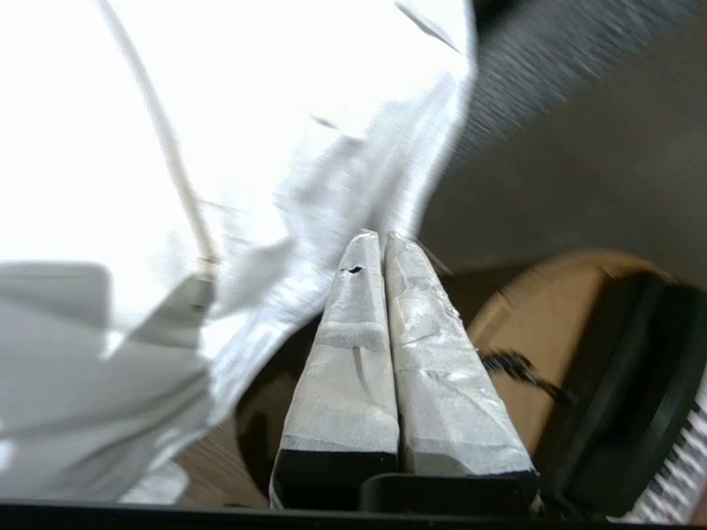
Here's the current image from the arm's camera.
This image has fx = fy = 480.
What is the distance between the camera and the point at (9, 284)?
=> Roughly 215 mm.
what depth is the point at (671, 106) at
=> It's about 440 mm away.
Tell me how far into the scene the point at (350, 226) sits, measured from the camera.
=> Roughly 300 mm.
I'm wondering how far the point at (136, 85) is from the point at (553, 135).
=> ~465 mm
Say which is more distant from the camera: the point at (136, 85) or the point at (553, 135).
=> The point at (553, 135) is further away.
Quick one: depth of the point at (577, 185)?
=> Maybe 580 mm.
